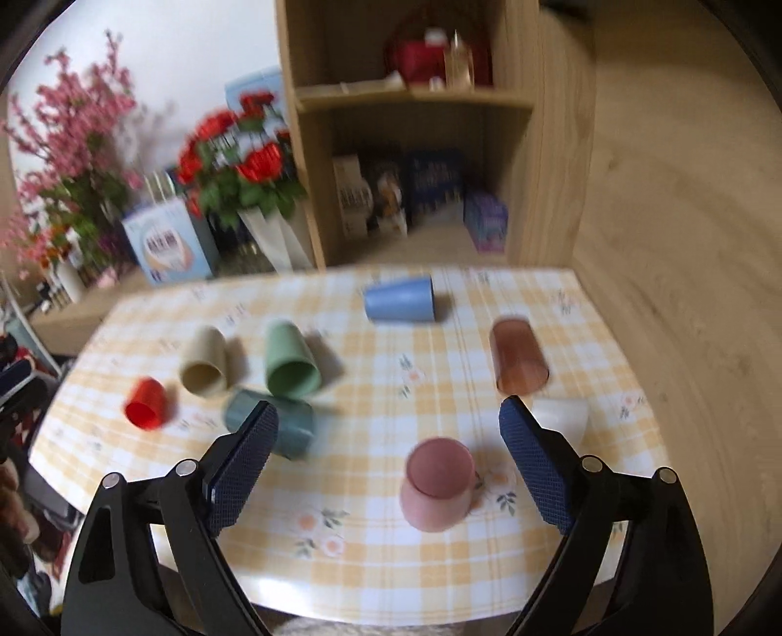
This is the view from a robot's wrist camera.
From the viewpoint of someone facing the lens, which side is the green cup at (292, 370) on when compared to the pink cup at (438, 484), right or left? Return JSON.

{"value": "right"}

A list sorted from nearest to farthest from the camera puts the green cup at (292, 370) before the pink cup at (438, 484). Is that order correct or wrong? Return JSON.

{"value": "wrong"}

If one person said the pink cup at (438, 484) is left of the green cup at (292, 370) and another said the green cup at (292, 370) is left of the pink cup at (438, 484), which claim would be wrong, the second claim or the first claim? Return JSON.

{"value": "the first claim"}

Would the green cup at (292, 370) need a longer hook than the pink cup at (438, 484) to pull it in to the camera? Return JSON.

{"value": "yes"}

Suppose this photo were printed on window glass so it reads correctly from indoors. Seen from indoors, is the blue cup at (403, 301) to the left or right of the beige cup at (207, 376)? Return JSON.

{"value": "right"}

